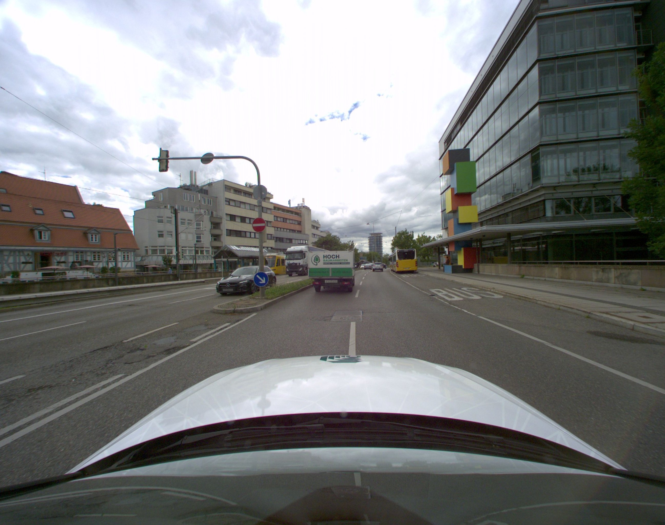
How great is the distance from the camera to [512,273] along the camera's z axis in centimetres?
1764

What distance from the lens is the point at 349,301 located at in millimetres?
9767

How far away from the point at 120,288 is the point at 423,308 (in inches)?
817

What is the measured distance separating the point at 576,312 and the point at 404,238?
44210mm

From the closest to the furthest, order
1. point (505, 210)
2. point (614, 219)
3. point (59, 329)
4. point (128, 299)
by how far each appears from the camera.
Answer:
point (59, 329), point (128, 299), point (614, 219), point (505, 210)

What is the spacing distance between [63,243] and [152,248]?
17.0 m

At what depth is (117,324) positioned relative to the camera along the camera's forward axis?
670 cm

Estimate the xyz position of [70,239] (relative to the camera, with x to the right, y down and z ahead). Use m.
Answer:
(-34.84, -2.79, 32.51)

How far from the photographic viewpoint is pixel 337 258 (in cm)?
1136

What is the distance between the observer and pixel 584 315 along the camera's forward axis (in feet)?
20.7

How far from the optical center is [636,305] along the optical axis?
649 centimetres

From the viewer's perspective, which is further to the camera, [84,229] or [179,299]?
[84,229]

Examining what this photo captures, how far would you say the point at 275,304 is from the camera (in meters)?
9.42

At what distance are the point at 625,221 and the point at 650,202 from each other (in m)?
6.94

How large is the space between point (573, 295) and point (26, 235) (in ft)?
163

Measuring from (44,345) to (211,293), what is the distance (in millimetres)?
8617

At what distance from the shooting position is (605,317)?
19.0 feet

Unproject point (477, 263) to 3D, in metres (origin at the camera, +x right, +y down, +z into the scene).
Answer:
(13.17, 0.27, 23.36)

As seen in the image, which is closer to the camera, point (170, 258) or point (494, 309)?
point (494, 309)

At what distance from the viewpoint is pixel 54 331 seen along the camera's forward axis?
6.17 m

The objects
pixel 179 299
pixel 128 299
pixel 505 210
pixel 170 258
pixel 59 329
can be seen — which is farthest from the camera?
pixel 170 258

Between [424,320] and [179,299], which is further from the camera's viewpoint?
[179,299]

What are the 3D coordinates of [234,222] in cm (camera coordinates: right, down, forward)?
(-2591, -968, 6250)
